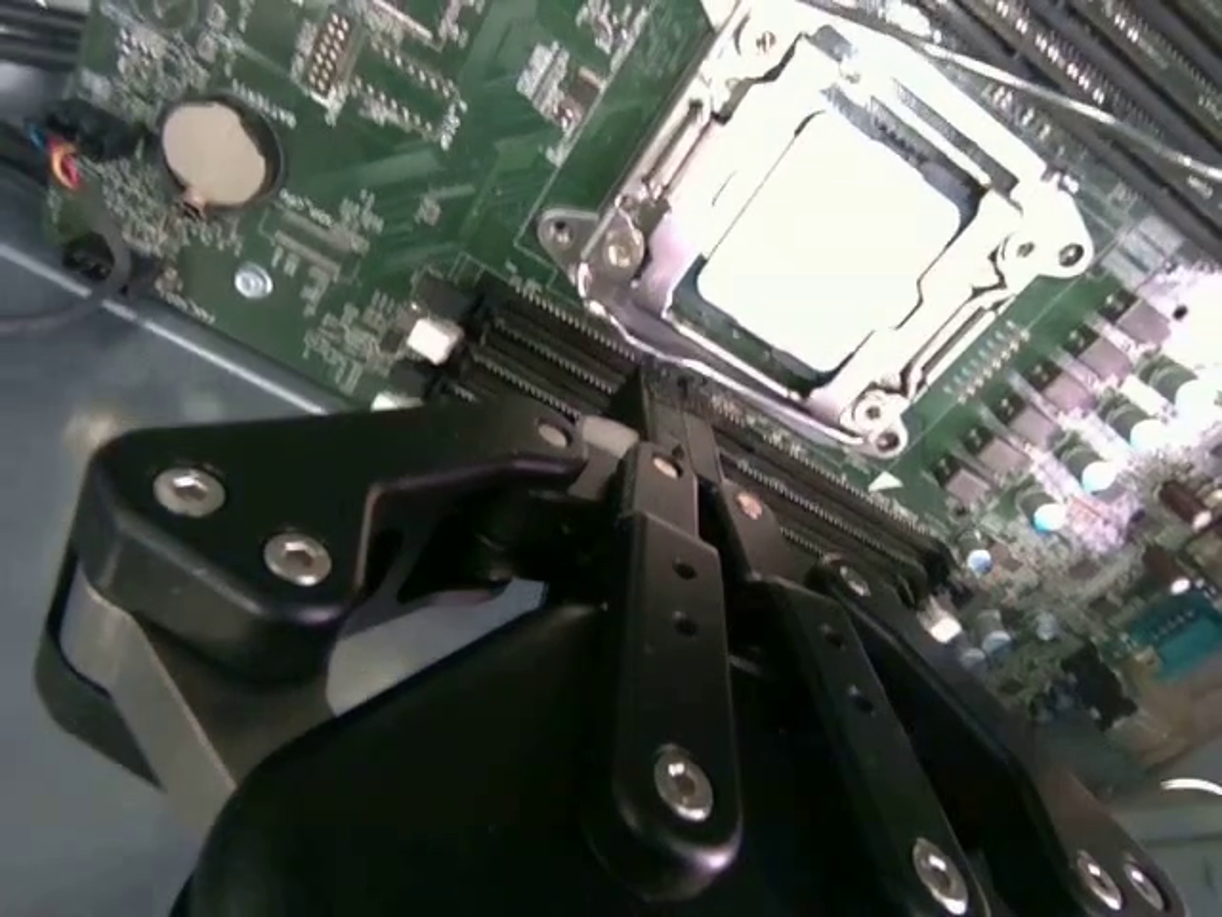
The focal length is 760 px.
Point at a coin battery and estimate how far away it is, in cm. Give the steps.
Position in the image: (212, 151)
Endpoints: (169, 173), (270, 127)
Size in pixels = sqrt((270 - 169)**2 + (173 - 127)**2) = 111 px
Real size ~ 2.3 cm
Depth = focal length * real size / size in pixels = 760 * 2.3 / 111 = 15.7 cm
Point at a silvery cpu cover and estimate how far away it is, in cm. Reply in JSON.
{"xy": [619, 249], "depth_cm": 15.7}
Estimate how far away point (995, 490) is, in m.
0.193
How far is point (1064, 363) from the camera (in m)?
0.171
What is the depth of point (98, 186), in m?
0.157
